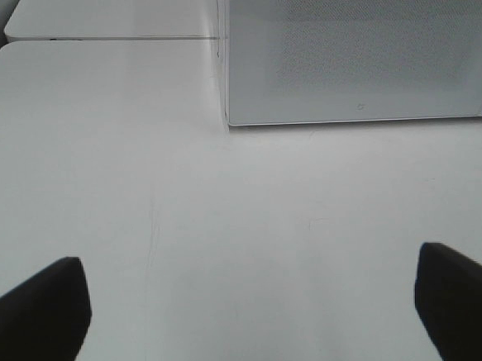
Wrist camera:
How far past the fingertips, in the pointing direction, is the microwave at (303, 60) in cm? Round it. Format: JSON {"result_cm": 38}
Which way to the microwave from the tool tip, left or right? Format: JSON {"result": "right"}
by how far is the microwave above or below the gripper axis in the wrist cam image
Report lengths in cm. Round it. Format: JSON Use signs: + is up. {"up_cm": 3}
